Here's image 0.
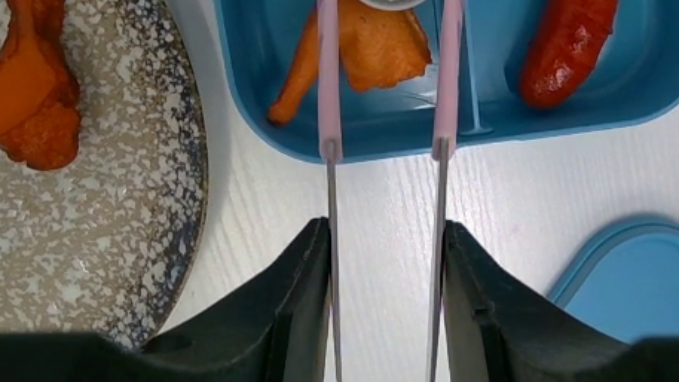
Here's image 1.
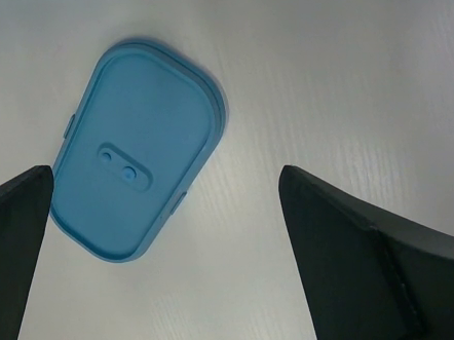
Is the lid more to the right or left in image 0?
Right.
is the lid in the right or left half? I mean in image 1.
Left.
